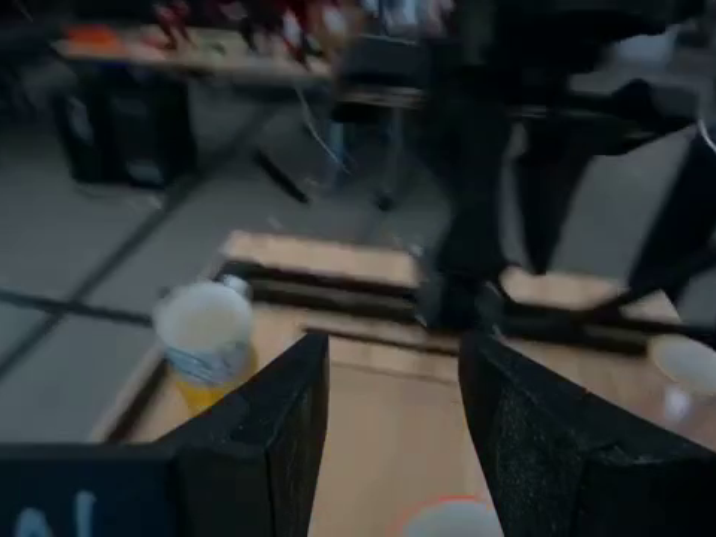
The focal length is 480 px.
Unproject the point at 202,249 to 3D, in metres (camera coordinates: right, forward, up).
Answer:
(-0.785, 2.432, 0.094)

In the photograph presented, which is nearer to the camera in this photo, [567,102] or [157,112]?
[567,102]

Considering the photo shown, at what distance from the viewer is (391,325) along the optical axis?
70.5cm

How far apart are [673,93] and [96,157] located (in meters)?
3.122

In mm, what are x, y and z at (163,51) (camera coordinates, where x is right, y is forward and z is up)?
(-1112, 2753, 1240)

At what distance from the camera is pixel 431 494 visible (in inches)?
13.37

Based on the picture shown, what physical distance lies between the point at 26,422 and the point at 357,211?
1.893 metres

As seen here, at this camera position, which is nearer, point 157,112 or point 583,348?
point 583,348

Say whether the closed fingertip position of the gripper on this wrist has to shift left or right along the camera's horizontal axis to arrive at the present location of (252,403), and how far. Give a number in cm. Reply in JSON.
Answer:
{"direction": "left", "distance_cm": 2.6}

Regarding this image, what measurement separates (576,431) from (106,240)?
2.716 m

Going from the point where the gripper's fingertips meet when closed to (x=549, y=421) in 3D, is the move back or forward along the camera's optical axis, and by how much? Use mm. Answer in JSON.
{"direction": "back", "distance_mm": 42}

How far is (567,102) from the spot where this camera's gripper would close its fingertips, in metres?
0.184

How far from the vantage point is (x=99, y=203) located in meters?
2.758

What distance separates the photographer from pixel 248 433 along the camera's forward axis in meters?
0.062

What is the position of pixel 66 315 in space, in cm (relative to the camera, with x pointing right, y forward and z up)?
(-119.9, 197.1, -19.3)

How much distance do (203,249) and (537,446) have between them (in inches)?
98.32

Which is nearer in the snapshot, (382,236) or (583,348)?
(583,348)

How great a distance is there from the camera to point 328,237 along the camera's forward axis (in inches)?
102.13

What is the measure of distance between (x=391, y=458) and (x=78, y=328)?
1.924 m

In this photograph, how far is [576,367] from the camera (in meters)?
0.664

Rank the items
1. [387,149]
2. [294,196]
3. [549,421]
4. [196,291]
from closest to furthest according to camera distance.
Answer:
1. [549,421]
2. [196,291]
3. [294,196]
4. [387,149]

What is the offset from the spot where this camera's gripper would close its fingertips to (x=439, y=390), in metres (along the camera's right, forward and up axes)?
(0.060, 0.309, -0.085)

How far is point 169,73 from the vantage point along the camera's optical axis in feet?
9.016

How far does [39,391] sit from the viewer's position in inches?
64.53

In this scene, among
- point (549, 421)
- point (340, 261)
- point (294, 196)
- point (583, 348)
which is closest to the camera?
point (549, 421)

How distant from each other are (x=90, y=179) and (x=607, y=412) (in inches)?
131.22

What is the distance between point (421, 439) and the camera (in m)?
0.376
